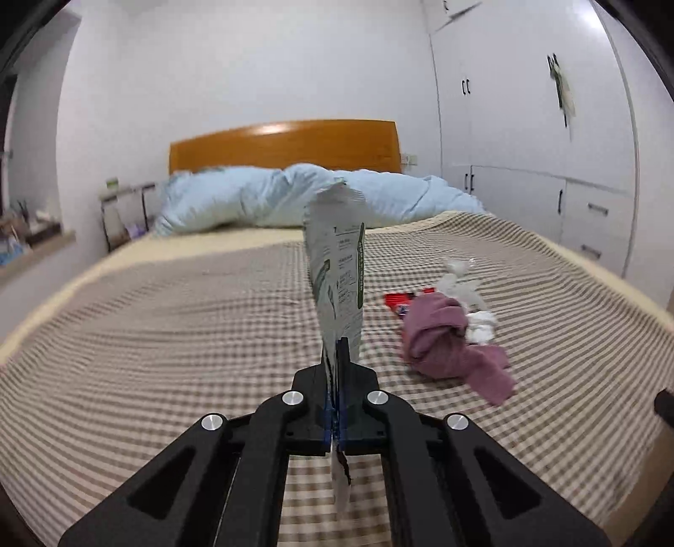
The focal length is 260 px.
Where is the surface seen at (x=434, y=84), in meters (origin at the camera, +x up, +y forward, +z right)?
(1.750, 1.659, 0.896)

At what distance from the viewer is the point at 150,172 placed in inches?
60.89

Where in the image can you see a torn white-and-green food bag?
(339, 269)

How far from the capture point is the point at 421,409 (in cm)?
19.6

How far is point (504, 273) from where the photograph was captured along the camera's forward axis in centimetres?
44.5

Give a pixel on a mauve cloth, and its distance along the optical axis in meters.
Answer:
[447, 341], 0.224 meters

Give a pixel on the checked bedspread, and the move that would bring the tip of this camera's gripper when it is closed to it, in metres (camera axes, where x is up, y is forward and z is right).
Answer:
(169, 337), offset (-0.044, 0.187, -0.239)

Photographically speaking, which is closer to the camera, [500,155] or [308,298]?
[308,298]

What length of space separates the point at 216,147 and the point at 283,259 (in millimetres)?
1538

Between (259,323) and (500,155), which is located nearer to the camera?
(259,323)

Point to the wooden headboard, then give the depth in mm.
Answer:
[287,145], 1666 mm

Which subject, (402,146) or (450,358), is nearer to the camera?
(450,358)

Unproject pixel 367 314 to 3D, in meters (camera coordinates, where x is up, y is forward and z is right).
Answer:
(-0.044, 0.351, 0.046)

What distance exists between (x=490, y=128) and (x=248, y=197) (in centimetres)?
156.1

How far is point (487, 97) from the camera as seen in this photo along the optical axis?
115.8cm

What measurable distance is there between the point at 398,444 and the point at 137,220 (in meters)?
2.071

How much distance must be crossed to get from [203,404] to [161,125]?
221.4cm

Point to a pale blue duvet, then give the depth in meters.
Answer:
[295,198], 0.844 meters

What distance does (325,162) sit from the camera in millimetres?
1755

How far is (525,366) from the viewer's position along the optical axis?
9.08 inches

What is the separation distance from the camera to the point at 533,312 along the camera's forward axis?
32.6 centimetres

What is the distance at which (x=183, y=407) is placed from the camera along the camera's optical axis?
195 millimetres

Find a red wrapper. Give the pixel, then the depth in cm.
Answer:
(398, 301), 31.5 cm
